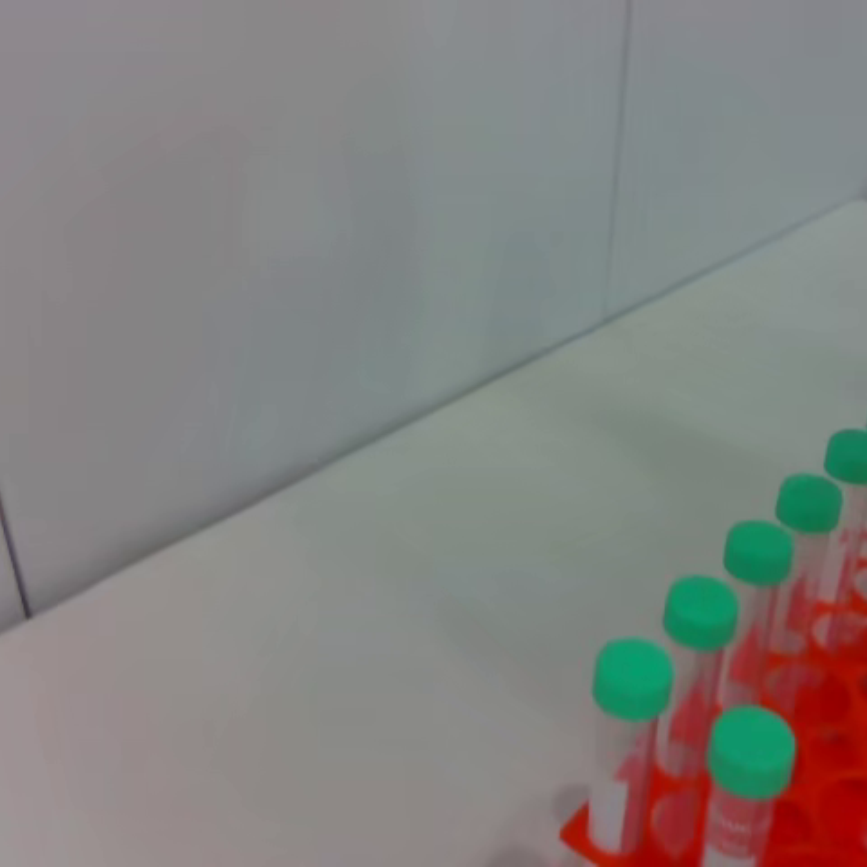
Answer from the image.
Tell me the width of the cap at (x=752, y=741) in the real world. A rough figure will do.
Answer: 2 centimeters
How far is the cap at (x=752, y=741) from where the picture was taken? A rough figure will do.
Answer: 27 centimeters
